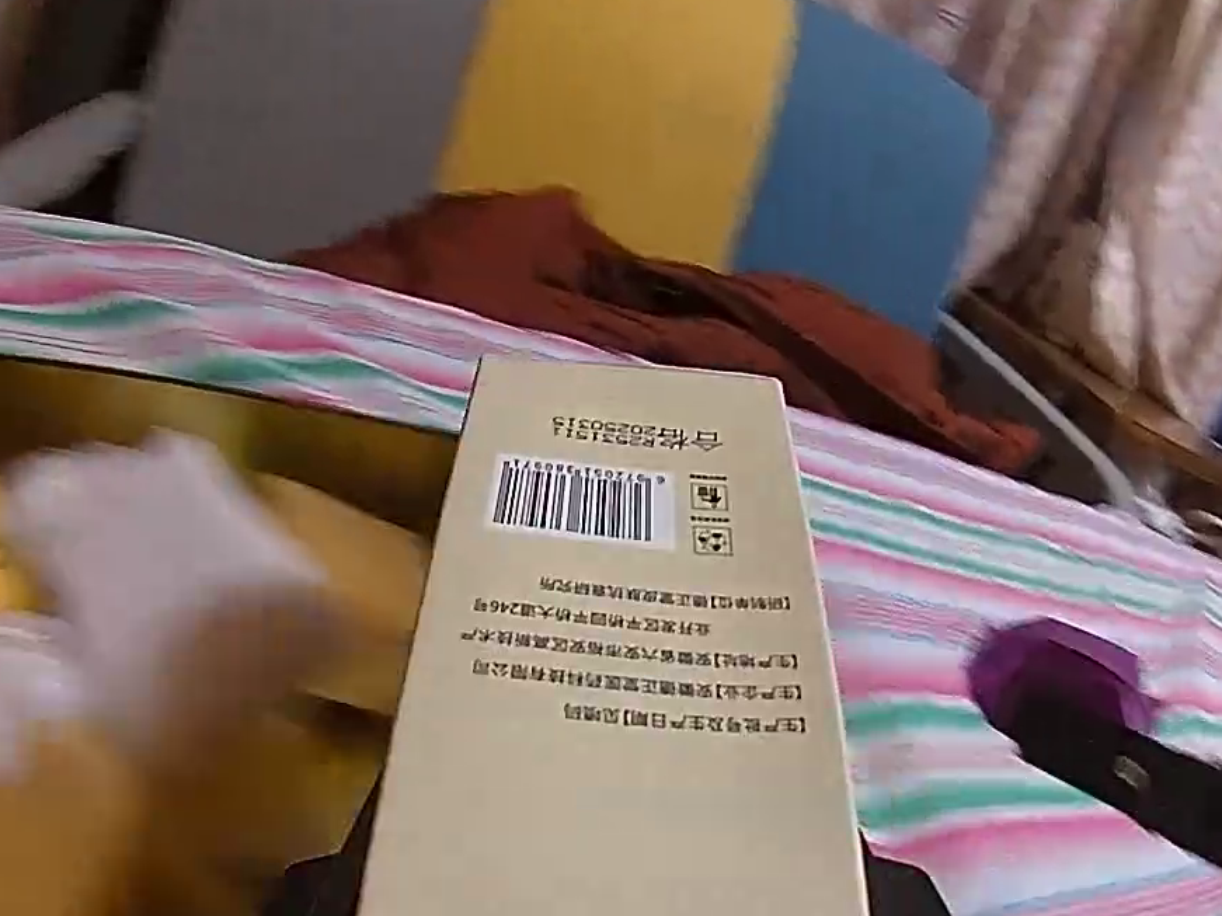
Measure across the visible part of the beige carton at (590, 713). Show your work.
Real size: about 4.5 cm
Endpoints: (400, 699), (844, 733)
Apparent size = sqrt((844 - 400)^2 + (733 - 699)^2) = 445 px
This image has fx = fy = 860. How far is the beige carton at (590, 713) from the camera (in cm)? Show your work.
Distance from the camera = focal length * real size / apparent size = 860 * 4.5 / 445 = 8.7 cm
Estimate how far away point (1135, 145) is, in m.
1.166
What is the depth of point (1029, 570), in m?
0.516
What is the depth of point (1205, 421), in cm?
168.2
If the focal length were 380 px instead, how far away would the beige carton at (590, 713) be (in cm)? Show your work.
Distance from the camera = focal length * real size / apparent size = 380 * 4.5 / 445 = 3.8 cm
